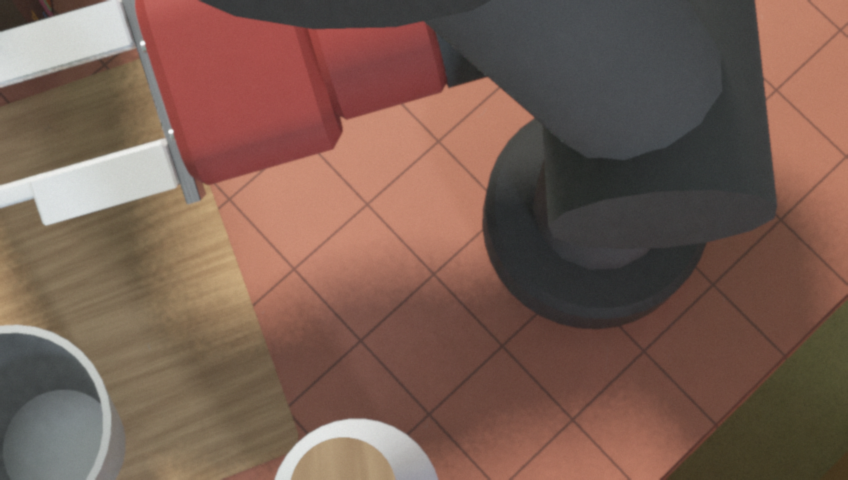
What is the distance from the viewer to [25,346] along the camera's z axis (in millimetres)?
528

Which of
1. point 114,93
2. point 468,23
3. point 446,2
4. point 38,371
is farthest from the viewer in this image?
point 114,93

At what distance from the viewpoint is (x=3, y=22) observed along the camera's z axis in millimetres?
569

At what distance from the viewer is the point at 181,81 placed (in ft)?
1.540

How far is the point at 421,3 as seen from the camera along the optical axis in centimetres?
26.3

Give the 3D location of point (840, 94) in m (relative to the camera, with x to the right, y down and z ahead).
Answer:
(0.206, -0.072, 0.632)

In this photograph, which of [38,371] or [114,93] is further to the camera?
[114,93]

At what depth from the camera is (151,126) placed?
623mm

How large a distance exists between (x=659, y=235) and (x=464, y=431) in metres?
0.169

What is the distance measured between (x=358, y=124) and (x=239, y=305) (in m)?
0.106

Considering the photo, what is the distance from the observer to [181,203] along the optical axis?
0.613 metres

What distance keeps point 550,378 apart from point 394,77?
0.187 metres

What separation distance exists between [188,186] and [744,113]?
0.211 meters

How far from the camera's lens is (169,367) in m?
0.594

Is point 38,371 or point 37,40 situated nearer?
point 37,40

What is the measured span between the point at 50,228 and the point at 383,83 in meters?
0.217

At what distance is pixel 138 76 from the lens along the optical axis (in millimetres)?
629

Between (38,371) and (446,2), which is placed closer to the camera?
(446,2)

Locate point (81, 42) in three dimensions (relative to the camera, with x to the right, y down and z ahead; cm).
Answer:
(-12.8, -7.4, 47.9)

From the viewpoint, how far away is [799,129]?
2.057ft

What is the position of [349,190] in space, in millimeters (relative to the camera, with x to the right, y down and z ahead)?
(-36, -24, 617)

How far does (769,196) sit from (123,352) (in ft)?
1.031

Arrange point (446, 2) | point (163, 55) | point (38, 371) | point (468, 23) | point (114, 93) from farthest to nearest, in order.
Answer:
1. point (114, 93)
2. point (38, 371)
3. point (163, 55)
4. point (468, 23)
5. point (446, 2)
